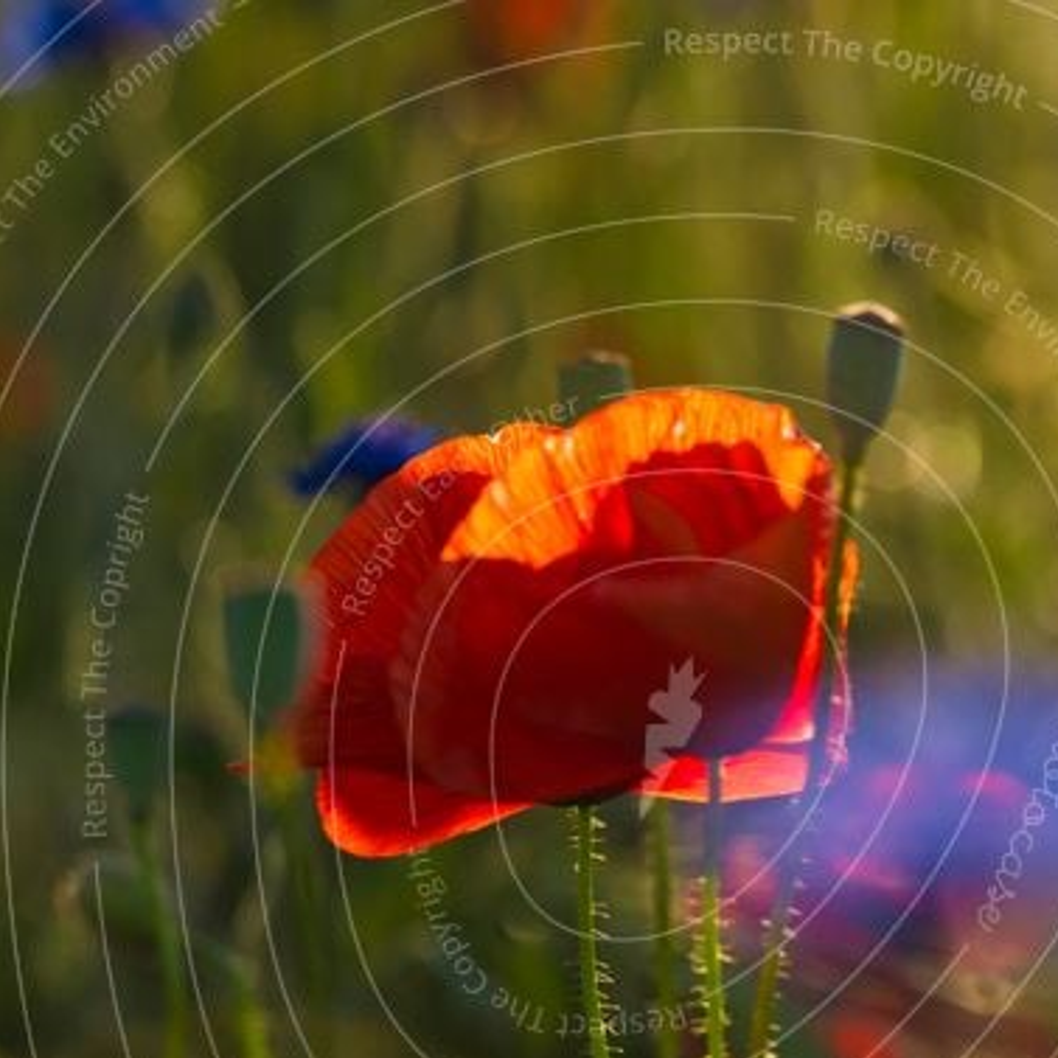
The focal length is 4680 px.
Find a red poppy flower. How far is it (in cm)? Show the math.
Location: (571, 621)
Opposite edges: (296, 739), (829, 509)
Apparent size = sqrt((829 - 296)**2 + (739 - 509)**2) = 581 px
True size ~ 6.8 cm
Depth = focal length * true size / apparent size = 4680 * 6.8 / 581 = 54.8 cm
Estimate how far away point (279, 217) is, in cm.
77.0
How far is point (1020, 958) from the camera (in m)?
0.711
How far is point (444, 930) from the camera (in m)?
0.689
